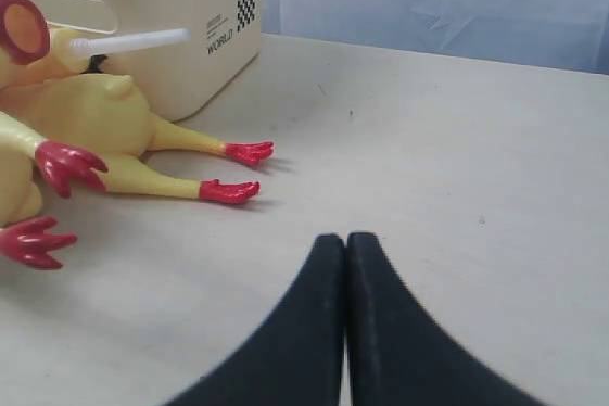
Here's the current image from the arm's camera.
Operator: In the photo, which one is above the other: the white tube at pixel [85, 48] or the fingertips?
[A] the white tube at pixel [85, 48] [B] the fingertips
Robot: [A] the white tube at pixel [85, 48]
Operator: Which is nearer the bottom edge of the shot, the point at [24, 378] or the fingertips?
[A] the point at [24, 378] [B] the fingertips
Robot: [A] the point at [24, 378]
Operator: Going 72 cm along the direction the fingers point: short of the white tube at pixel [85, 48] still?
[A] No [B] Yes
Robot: [A] No
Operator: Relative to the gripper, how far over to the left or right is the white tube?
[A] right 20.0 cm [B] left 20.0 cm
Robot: [B] left 20.0 cm
